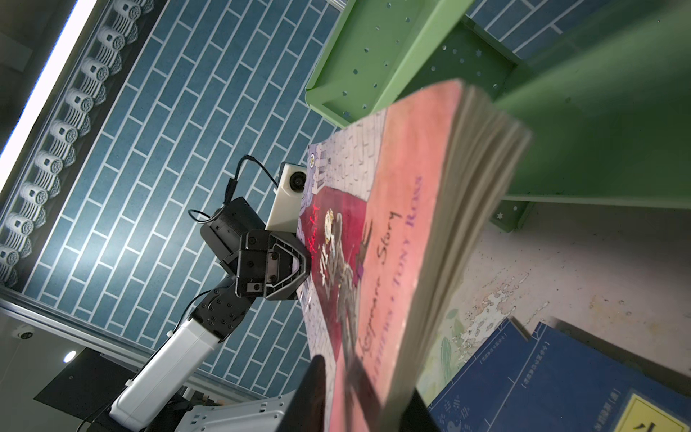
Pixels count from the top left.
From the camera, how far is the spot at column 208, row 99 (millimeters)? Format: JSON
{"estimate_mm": 625}
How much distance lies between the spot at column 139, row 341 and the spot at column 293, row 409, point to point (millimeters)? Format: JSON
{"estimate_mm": 834}
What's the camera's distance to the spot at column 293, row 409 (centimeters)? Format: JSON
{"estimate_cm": 6.7}
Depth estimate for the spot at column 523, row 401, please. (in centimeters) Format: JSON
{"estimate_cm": 24.4}
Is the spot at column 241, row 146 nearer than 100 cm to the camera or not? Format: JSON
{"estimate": true}
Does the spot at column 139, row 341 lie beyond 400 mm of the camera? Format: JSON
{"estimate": true}
